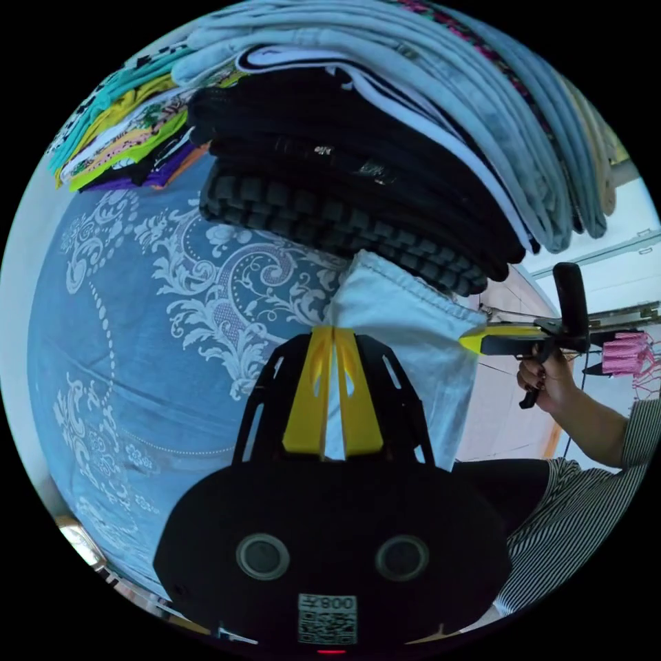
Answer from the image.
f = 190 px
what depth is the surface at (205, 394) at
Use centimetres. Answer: 20.1
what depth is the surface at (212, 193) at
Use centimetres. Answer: 14.2
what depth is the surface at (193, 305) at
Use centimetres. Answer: 20.5
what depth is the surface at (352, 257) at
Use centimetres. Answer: 23.4
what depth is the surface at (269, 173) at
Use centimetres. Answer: 14.0
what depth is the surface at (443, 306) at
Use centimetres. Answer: 23.0
